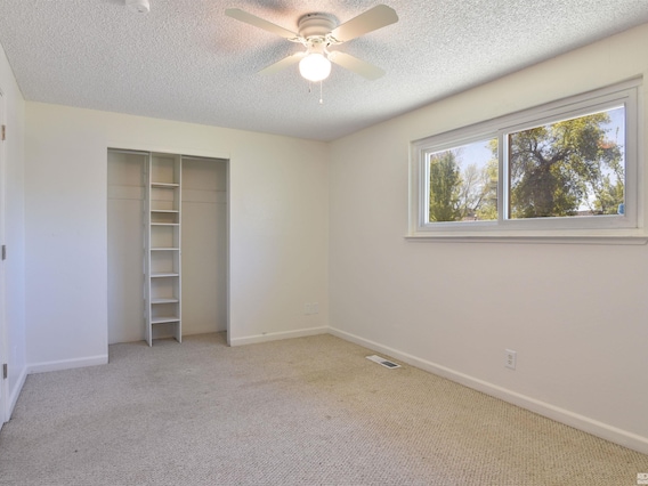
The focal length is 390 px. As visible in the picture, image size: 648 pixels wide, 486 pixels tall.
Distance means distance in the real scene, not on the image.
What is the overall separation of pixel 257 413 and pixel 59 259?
2.33m

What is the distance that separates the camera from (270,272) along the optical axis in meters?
4.53

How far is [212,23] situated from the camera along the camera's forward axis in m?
2.15

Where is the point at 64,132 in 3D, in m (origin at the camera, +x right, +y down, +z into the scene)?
(-2.33, -0.99, 3.50)

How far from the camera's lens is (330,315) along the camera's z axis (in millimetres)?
4834

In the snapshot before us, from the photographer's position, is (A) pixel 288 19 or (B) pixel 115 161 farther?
(B) pixel 115 161

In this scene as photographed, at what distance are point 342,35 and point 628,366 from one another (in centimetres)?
240

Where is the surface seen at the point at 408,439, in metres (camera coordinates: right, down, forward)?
(0.49, 1.14, 2.29)

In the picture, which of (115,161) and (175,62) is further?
(115,161)

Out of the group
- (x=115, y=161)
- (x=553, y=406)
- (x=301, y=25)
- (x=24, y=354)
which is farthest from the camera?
(x=115, y=161)

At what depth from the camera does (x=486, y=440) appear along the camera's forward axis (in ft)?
7.51

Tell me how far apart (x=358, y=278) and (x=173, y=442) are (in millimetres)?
2564

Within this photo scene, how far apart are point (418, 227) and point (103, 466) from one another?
2926 millimetres

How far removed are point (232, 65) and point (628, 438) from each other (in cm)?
330

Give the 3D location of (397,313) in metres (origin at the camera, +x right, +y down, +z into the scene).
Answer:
(0.71, 0.68, 3.82)

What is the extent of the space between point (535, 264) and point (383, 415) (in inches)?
56.6

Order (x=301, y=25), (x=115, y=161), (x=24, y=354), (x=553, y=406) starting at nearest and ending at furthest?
1. (x=301, y=25)
2. (x=553, y=406)
3. (x=24, y=354)
4. (x=115, y=161)

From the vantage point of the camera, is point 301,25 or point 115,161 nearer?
point 301,25

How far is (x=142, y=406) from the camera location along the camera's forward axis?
2701 millimetres

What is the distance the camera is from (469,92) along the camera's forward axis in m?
3.13

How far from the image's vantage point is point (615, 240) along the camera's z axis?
228cm

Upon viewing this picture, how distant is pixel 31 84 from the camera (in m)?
3.01

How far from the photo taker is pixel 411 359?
11.9 ft
